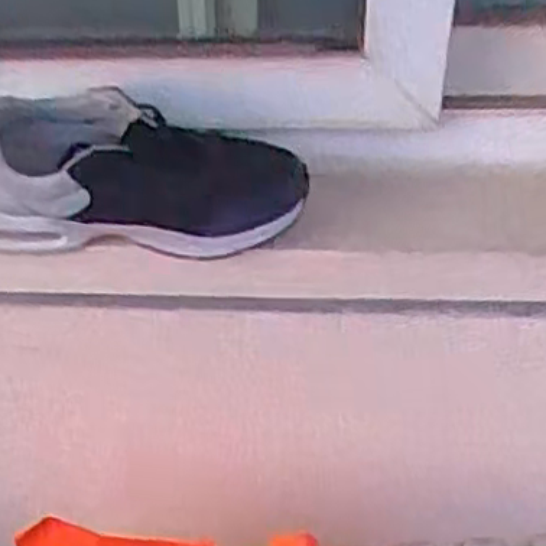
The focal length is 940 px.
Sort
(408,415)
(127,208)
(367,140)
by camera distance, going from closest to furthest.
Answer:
(127,208) < (367,140) < (408,415)

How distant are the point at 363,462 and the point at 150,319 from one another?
0.822 ft

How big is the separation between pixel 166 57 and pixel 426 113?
19.2 cm

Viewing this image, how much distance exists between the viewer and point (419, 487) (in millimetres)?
863

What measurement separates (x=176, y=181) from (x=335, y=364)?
0.221m

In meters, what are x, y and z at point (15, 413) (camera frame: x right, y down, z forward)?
(-0.224, 0.122, 0.796)

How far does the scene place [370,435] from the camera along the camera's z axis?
835mm

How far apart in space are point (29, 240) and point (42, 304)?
7.2cm

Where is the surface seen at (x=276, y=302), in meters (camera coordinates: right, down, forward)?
(0.002, 0.023, 0.728)

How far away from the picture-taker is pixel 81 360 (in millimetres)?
774

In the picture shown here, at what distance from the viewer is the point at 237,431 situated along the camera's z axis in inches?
32.28

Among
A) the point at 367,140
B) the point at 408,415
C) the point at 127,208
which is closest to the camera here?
the point at 127,208

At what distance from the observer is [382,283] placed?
696 mm

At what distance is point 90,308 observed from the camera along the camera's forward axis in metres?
0.741

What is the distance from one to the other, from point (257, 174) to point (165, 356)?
18.3 cm

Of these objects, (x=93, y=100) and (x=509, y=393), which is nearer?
(x=93, y=100)

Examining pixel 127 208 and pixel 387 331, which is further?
pixel 387 331

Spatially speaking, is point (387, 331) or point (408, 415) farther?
point (408, 415)

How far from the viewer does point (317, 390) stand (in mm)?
805

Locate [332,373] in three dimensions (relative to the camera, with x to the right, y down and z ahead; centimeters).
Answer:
(4.9, 8.3, 78.6)

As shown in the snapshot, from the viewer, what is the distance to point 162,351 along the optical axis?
0.767 m

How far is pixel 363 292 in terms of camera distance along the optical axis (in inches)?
27.75

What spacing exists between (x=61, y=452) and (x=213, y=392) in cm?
15.0
